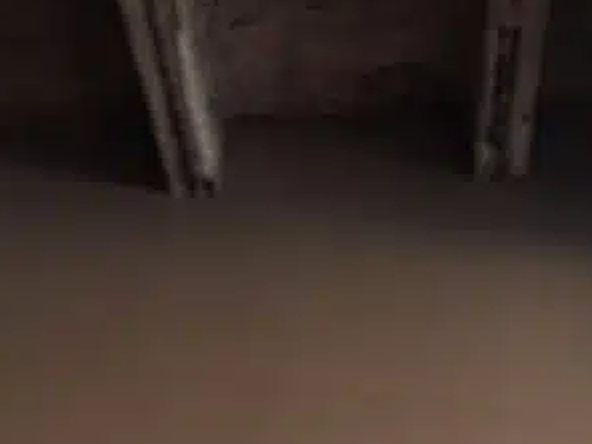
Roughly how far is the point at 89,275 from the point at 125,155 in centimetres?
28

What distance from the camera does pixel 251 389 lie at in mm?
4733

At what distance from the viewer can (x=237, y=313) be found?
4.75 metres

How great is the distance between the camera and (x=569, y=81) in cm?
469

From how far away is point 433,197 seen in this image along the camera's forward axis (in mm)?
4750

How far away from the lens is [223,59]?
14.6ft

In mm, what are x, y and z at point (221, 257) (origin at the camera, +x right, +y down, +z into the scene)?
(-165, 77, 4765)

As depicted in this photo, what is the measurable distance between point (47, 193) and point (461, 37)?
1.02m

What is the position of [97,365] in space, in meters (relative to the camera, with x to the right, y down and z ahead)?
(-0.44, 0.31, 4.73)

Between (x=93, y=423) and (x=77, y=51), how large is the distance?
0.84 metres

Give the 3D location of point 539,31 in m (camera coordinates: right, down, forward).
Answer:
(0.44, -0.35, 3.98)

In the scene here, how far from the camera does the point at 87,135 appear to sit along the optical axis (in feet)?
15.8

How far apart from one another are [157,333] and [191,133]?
21.6 inches

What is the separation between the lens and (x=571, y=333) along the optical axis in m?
4.70

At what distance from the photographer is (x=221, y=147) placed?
4.76 meters

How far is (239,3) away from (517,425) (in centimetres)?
116

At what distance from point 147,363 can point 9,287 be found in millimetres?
352

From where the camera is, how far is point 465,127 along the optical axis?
188 inches
